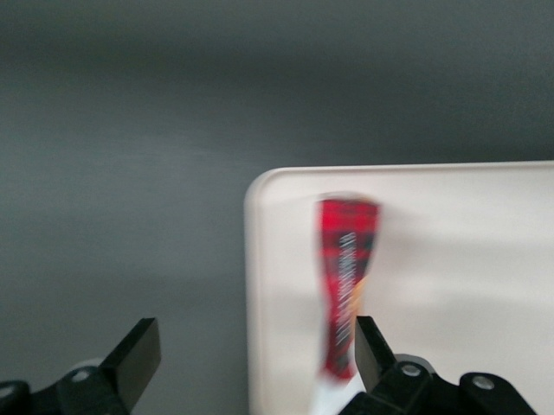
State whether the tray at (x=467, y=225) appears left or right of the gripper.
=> Right.
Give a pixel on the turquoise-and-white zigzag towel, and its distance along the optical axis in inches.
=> Not found.
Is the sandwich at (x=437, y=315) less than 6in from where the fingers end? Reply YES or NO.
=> No sandwich visible.
